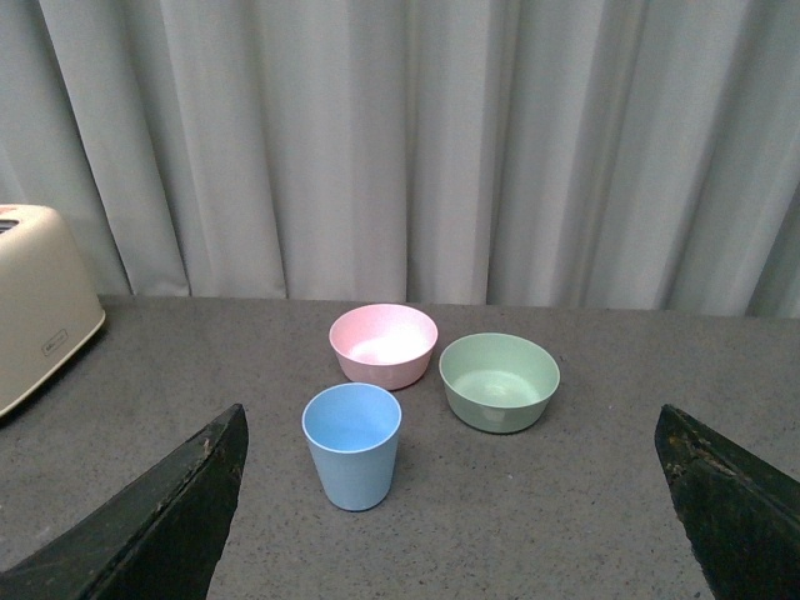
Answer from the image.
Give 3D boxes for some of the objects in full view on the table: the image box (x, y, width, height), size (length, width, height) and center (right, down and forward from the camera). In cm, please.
blue cup: [302, 382, 99, 129], [7.7, 7.4, 8.2], [-3.9, 12.6, 41.3] cm

